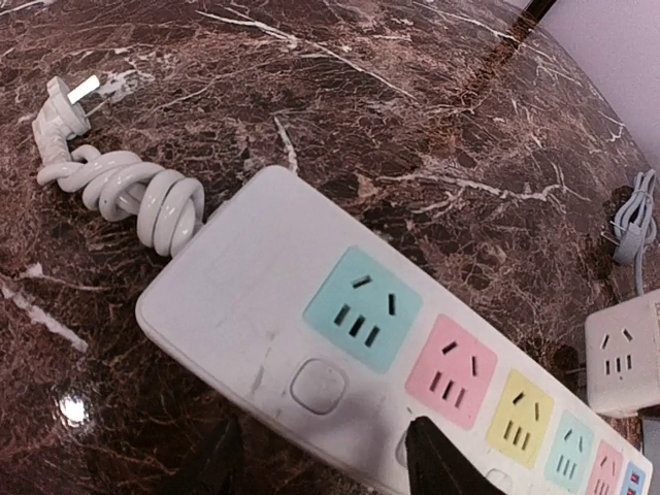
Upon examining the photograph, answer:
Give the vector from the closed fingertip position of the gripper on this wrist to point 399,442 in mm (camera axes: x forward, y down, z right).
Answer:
(8, 8, 23)

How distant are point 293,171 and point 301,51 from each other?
106 millimetres

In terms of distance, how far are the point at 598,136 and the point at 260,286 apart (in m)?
0.468

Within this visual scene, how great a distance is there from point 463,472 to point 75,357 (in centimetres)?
13.2

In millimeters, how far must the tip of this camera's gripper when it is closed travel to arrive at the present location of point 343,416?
9

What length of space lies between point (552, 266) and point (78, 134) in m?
0.290

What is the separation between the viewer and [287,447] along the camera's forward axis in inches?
4.67

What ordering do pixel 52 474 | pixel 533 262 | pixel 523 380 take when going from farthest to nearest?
pixel 533 262 → pixel 523 380 → pixel 52 474

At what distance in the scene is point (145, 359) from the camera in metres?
0.117

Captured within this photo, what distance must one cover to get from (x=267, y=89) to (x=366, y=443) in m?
0.184

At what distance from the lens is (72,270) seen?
120 mm

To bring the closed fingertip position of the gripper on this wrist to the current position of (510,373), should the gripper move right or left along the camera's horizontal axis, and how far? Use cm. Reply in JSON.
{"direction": "right", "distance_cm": 7.4}

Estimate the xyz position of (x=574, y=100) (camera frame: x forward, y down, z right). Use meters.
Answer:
(0.362, -0.199, 0.340)

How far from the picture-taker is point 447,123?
226 mm

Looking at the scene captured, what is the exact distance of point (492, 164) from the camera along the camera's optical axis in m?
0.224

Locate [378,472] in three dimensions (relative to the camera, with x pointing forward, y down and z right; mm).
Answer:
(95, 70, 18)

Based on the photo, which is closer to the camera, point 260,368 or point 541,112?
point 260,368

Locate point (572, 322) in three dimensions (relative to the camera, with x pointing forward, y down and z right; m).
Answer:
(0.190, 0.048, 0.166)

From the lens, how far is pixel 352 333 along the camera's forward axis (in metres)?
0.110

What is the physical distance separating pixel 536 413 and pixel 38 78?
0.314 meters

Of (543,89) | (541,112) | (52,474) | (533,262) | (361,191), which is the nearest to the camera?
(52,474)

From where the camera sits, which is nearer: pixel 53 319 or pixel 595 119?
pixel 53 319

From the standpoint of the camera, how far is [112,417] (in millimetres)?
104

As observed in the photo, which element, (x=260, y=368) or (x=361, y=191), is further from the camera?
(x=361, y=191)

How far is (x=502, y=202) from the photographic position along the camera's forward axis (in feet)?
0.690

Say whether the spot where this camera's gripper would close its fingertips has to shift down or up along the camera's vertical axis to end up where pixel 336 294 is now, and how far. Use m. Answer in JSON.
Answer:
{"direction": "up", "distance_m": 0.039}

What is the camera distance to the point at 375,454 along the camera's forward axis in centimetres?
9.7
